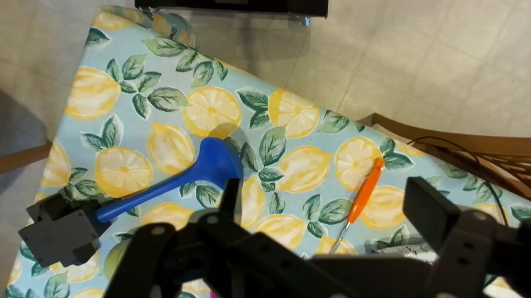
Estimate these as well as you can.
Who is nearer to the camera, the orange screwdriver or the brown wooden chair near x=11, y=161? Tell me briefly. Going with the orange screwdriver.
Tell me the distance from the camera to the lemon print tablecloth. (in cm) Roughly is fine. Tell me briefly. Depth: 41 cm.
